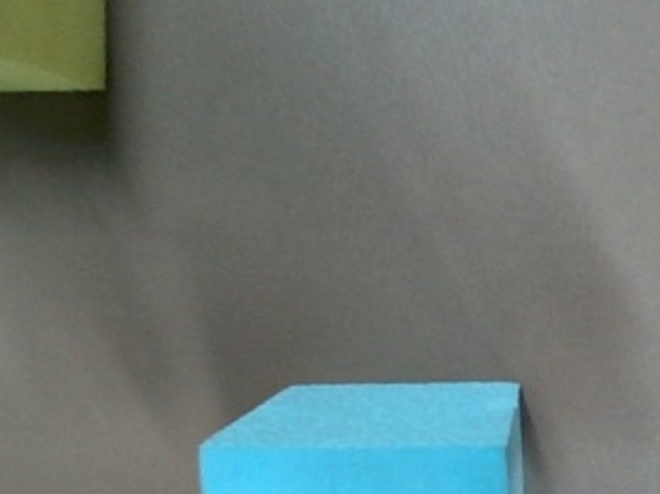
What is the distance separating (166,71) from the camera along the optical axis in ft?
0.72

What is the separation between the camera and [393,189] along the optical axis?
20.5 centimetres

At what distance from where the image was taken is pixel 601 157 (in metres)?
0.19

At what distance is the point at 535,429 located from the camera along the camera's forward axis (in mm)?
198

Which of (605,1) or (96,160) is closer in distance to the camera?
(605,1)

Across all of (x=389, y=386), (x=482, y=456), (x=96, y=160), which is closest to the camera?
(x=482, y=456)

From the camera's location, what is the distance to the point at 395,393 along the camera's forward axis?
0.20 m

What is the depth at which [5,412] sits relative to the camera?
0.778ft

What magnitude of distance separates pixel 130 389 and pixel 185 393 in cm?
1.6

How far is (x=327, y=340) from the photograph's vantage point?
0.21 meters

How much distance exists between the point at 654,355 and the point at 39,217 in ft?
0.54

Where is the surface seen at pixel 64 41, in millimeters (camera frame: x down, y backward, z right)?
(-47, -207, -61)

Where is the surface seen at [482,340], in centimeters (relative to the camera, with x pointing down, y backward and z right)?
(2.3, -20.0, 3.8)

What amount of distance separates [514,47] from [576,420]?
0.09m

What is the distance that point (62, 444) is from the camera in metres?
0.23

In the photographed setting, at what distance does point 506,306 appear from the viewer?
19.9 cm

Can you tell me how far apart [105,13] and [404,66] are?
7.8cm

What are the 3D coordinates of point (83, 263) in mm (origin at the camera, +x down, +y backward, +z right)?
(5, -228, -64)

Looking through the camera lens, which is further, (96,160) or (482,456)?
(96,160)

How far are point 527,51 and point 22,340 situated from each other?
15.3 centimetres

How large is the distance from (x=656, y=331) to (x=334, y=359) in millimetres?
81

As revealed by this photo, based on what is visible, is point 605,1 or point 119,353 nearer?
point 605,1

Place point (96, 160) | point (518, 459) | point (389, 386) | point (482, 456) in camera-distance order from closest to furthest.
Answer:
point (482, 456), point (518, 459), point (389, 386), point (96, 160)
